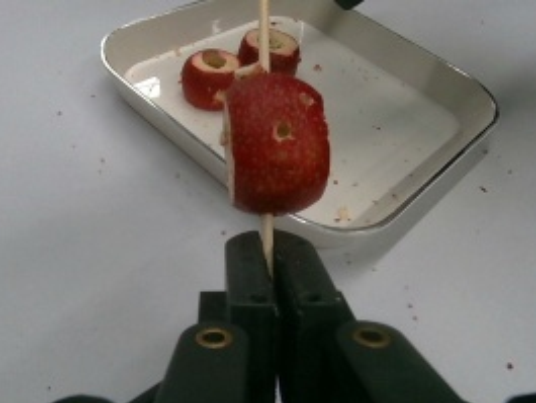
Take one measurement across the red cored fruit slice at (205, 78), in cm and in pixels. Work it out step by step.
Actual size ≈ 2.9 cm
Opposite edges: (194, 106), (218, 50)
Apparent size = √((218 - 194)² + (106 - 50)²) = 61 px
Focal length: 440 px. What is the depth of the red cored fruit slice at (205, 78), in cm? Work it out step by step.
Depth = focal length · actual size / apparent size = 440 · 2.9 / 61 = 20.9 cm
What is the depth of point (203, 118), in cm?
19.6
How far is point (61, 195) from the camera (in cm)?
16.3
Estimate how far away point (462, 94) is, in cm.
22.4
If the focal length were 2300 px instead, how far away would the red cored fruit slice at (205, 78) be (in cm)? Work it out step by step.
Depth = focal length · actual size / apparent size = 2300 · 2.9 / 61 = 109.3 cm
